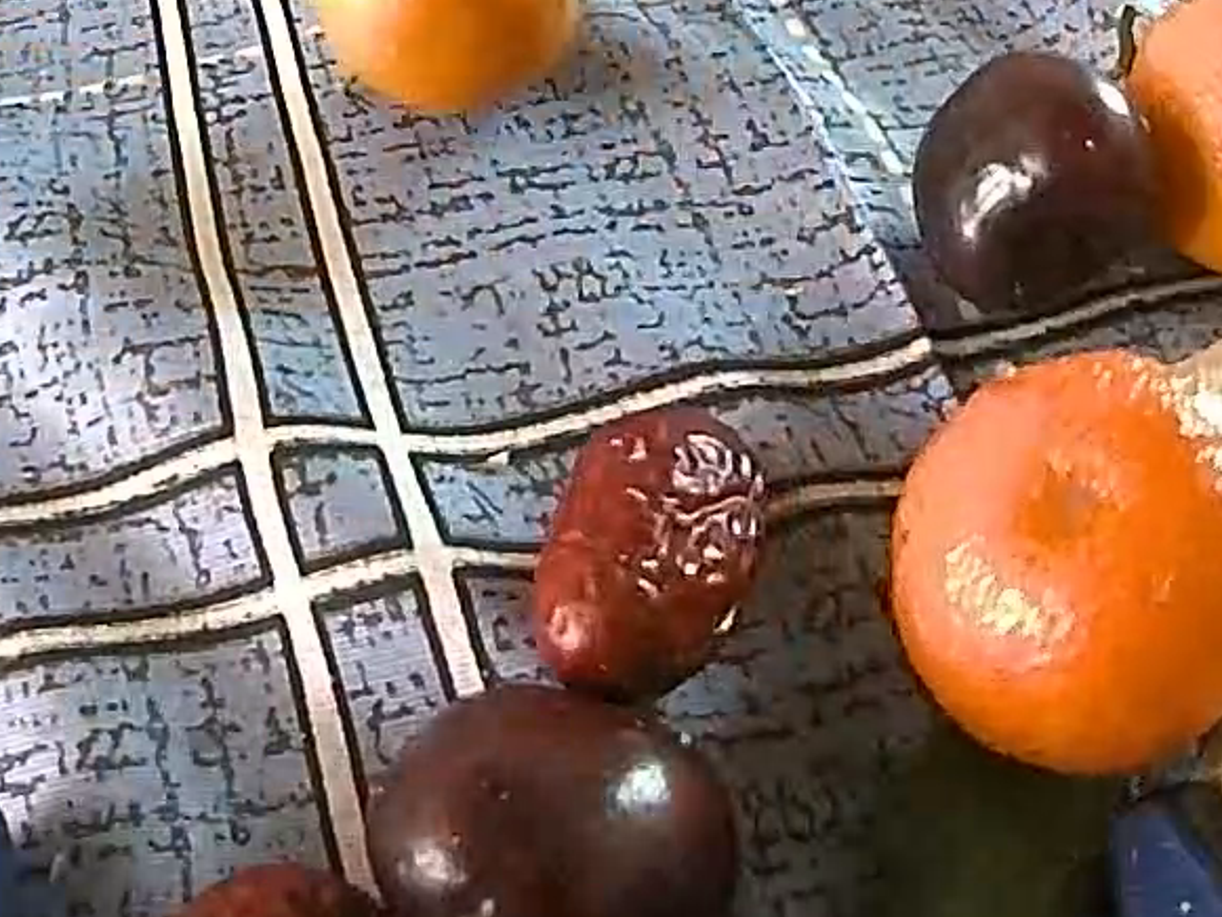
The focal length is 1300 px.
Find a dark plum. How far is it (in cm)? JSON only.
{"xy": [1031, 179], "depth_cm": 13.1}
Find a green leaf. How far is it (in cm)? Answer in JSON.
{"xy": [985, 844], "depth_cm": 10.9}
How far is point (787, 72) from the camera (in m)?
0.167
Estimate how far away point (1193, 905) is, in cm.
9.0
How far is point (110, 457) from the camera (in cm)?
13.2
